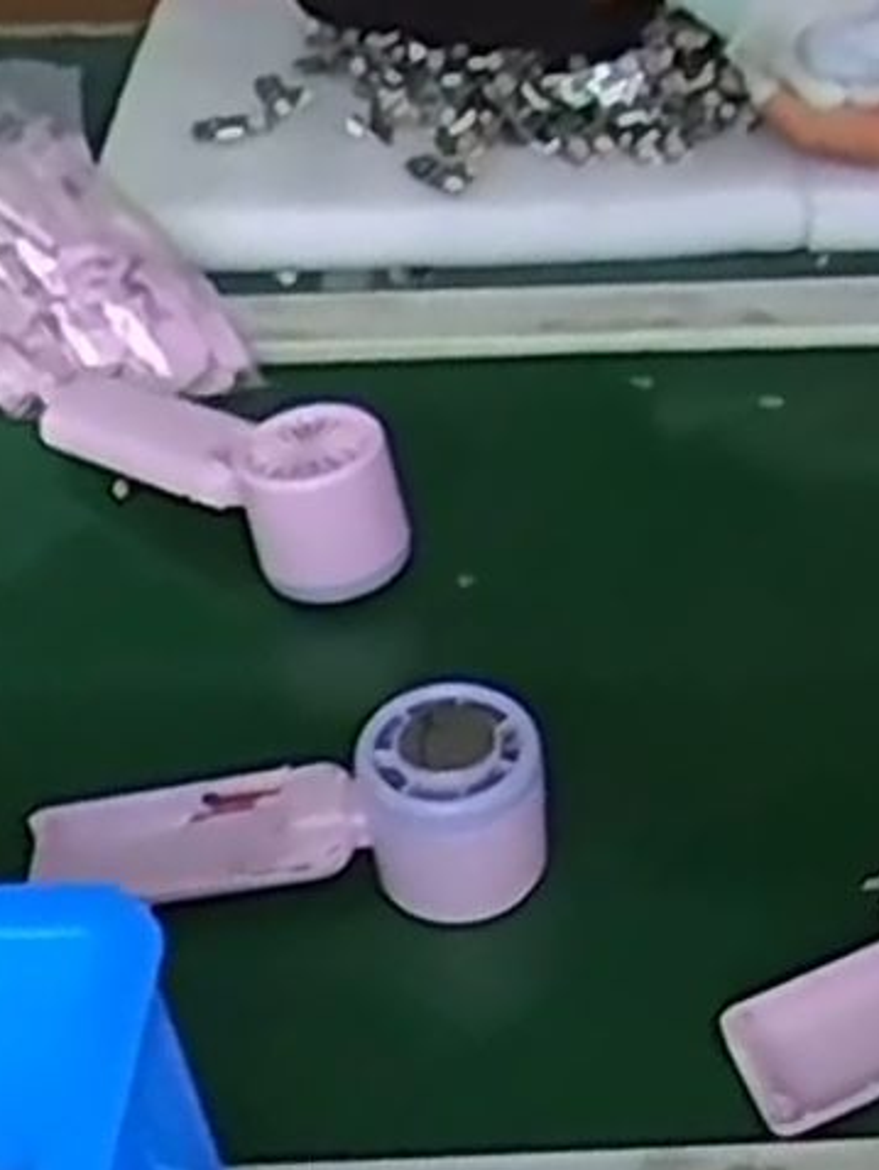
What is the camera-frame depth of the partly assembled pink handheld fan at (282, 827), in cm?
58.5
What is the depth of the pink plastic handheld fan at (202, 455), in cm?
71.2
